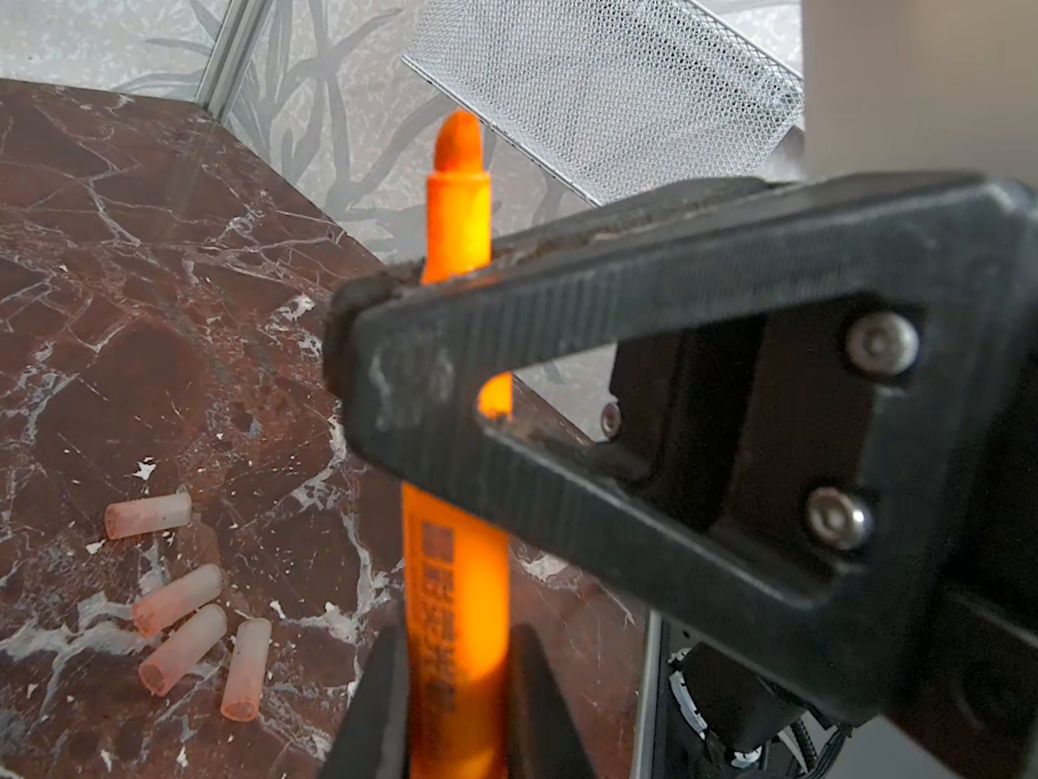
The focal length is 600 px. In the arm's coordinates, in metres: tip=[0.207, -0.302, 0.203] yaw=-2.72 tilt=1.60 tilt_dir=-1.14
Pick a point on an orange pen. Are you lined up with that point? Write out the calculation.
Orange pen: pixel (455, 550)
Where the gripper would land if lowered straight down: (456, 663)
Error right in the image ~ -0.015 m
Error up in the image ~ -0.006 m (measured parallel to the ground, though from here the point appears above the landing spot)
Image right, in the arm's axes = (cos(yaw), sin(yaw)) = (cos(-2.72), sin(-2.72)) = (-0.912, -0.409)
Image up, in the arm's axes = (-sin(yaw), cos(yaw)) = (0.409, -0.912)
Move = error right * image right + error up * image up = -0.015 * (-0.912, -0.409) + (-0.006) * (0.409, -0.912) = (0.011, 0.012) m
New position = tip + move = (0.207, -0.302) + (0.011, 0.012) = (0.218, -0.290) m
Length of the move = sqrt(0.011**2 + 0.012**2) = 0.016 m
Lined up (within 0.02 m)? 0.016 < 0.02, so yes
